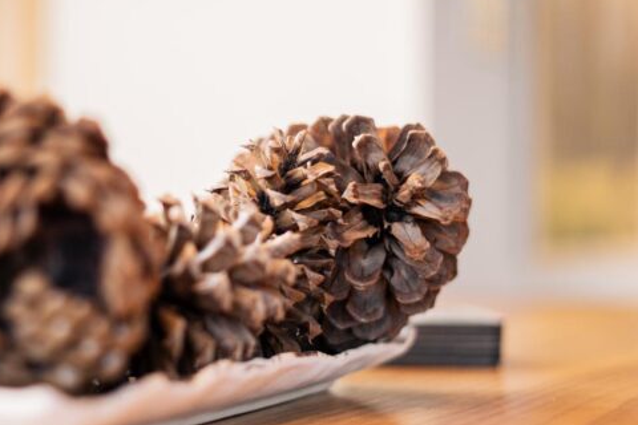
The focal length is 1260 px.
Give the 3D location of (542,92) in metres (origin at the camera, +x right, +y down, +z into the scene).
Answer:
(0.49, -0.26, 2.79)

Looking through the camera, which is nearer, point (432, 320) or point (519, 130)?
point (432, 320)

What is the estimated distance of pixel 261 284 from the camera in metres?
0.47

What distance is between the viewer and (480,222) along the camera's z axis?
2.62 metres

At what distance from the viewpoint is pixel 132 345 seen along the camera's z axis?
40cm

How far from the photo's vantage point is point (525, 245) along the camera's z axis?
2778mm

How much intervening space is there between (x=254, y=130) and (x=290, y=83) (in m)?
0.12

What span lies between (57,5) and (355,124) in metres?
2.19

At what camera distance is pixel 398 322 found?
60 centimetres

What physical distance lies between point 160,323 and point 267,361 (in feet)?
0.21

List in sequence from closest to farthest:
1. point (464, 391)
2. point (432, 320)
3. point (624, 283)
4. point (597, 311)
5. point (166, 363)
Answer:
point (166, 363) < point (464, 391) < point (432, 320) < point (597, 311) < point (624, 283)

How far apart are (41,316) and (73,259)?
21 mm

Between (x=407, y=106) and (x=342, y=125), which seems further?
(x=407, y=106)

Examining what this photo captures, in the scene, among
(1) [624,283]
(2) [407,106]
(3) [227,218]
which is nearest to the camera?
(3) [227,218]

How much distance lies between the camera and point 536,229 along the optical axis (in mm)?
2806

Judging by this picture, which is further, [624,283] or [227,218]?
[624,283]

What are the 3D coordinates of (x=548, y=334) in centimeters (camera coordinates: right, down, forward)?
(19, 10, 104)

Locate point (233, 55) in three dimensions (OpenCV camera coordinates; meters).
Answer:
(-0.17, -0.31, 2.50)

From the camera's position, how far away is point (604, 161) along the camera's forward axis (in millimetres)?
3191

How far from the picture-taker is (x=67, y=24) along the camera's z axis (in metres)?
2.66

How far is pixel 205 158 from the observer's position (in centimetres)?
252

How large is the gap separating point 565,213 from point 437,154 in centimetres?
241

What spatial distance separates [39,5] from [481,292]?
3.66 feet
